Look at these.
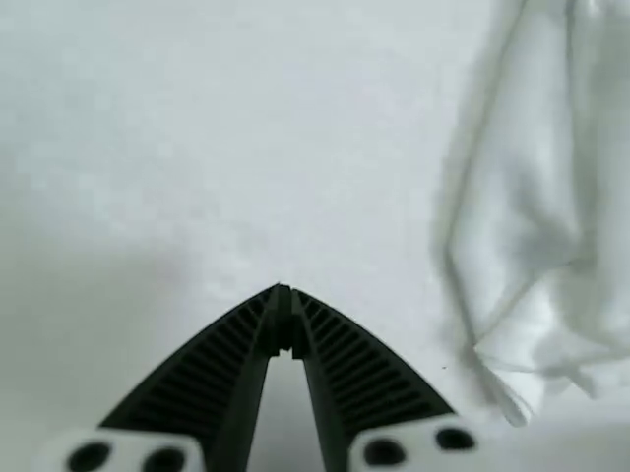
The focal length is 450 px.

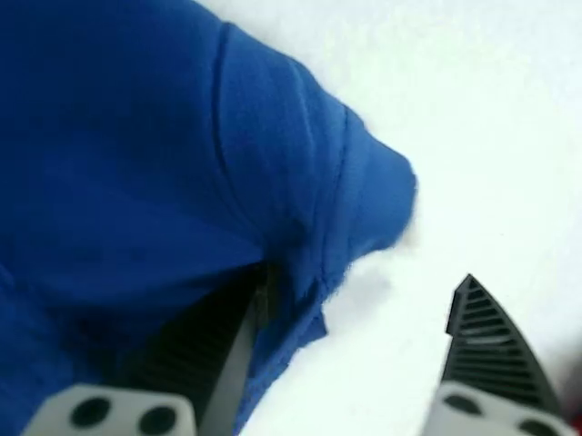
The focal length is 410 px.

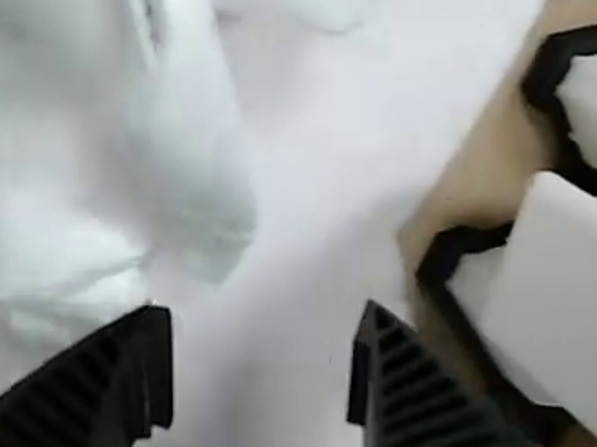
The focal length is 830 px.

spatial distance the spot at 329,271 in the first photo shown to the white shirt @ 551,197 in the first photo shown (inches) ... 3.6
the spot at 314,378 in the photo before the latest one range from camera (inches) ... 5.5
